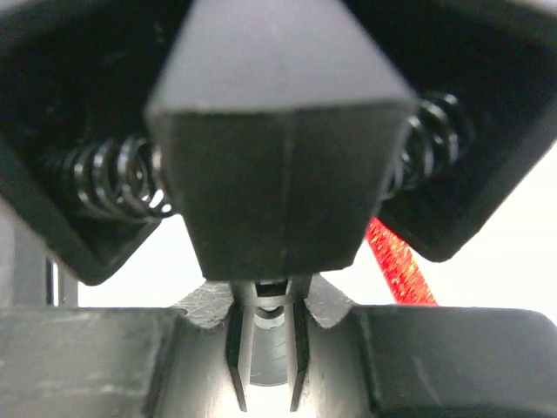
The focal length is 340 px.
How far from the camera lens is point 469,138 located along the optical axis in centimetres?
7.1

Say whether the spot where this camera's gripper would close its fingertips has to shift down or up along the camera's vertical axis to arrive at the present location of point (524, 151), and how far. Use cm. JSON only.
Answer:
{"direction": "up", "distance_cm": 2.9}

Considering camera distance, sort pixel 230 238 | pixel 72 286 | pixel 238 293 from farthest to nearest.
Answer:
1. pixel 72 286
2. pixel 238 293
3. pixel 230 238

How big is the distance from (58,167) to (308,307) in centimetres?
6.0

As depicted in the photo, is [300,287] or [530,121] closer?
[530,121]

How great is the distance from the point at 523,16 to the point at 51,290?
43.7 cm

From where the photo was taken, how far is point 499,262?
38.3 centimetres

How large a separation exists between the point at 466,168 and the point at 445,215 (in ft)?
0.039

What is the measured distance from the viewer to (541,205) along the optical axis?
1.314 feet

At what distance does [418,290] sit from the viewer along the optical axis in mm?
337

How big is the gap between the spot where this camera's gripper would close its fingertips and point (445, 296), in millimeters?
301

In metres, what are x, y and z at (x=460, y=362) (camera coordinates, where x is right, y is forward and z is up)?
(0.017, 0.031, -0.014)

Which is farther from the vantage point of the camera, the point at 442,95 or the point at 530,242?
the point at 530,242

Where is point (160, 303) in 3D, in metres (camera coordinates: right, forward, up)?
(-0.124, 0.364, -0.102)

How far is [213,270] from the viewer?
0.062m

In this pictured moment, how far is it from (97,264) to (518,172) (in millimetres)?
92

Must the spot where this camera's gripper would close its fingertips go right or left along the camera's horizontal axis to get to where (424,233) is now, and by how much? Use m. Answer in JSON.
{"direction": "right", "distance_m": 0.039}

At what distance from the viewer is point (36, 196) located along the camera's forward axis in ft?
0.212

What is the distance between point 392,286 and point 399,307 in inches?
13.44

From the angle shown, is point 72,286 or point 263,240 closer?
point 263,240

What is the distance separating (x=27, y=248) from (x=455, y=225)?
17.14 inches

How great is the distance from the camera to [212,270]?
62 mm

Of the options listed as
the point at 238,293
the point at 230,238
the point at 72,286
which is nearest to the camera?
the point at 230,238

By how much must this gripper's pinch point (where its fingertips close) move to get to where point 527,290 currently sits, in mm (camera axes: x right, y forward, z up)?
(281, 226, -73)

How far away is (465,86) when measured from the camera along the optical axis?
0.222 ft

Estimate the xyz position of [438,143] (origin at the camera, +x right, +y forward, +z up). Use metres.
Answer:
(0.033, 0.070, 0.013)

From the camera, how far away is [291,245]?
0.060 m
